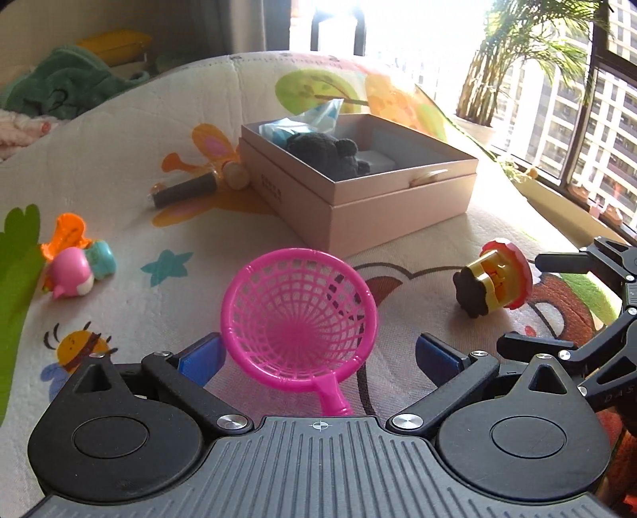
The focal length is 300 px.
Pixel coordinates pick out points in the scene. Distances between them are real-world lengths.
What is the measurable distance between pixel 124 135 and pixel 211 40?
601mm

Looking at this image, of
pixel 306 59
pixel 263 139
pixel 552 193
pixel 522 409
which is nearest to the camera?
pixel 522 409

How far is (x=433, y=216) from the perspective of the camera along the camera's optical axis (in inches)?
11.15

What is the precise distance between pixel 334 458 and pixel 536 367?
0.072 meters

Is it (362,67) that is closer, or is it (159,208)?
(159,208)

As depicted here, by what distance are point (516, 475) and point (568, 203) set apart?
79.42 inches

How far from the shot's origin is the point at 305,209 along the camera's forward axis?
234 mm

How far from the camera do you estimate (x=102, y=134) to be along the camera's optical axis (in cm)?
29.0

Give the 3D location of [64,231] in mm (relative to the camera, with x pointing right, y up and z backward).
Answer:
(-259, 32, -219)

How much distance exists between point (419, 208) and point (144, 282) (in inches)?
9.76

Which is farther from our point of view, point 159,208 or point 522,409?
point 159,208

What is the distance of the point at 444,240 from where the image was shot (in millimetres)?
275

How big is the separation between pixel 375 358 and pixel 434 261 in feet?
0.388

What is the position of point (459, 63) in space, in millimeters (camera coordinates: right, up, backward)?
(1070, 1522, -1715)

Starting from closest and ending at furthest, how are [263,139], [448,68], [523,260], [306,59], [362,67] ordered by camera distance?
[523,260] → [263,139] → [306,59] → [362,67] → [448,68]

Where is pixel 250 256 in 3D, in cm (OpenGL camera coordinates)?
(-5.7, 0.5, -24.1)

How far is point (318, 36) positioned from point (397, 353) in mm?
3422

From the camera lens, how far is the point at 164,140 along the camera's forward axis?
13.07 inches

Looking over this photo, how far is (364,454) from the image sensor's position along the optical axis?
50 mm

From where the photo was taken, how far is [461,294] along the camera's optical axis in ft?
0.661

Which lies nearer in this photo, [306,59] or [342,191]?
[342,191]

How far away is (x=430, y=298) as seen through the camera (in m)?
0.214

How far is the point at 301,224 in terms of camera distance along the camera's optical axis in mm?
250
